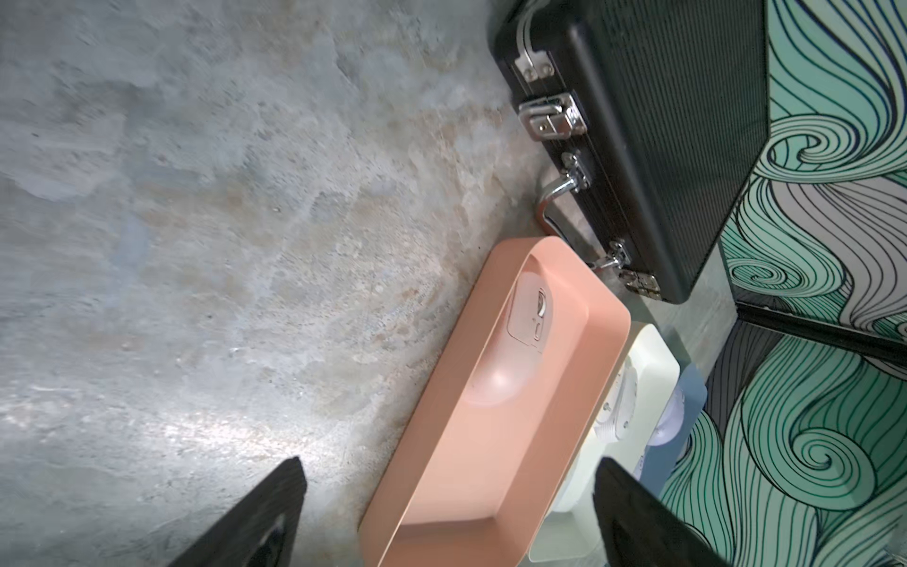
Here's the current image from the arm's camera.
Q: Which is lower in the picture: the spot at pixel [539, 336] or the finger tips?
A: the finger tips
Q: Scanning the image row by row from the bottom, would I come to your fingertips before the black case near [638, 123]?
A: yes
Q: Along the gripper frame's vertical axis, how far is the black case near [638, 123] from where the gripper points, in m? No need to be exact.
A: up: 0.09
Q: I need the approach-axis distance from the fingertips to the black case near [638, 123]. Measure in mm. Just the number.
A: 161
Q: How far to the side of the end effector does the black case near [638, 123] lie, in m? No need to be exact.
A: right: 0.12
